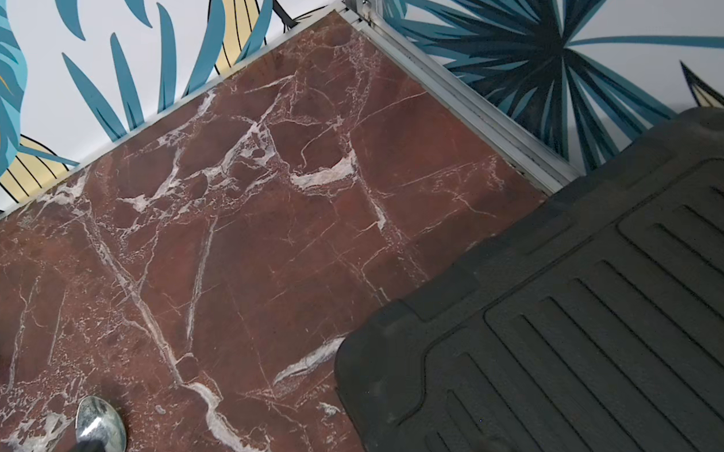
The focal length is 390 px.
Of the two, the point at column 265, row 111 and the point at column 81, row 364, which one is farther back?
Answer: point at column 265, row 111
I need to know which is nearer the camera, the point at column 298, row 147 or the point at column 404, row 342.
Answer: point at column 404, row 342
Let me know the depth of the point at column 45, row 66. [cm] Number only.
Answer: 35.3
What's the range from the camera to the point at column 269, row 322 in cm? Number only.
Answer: 30.5
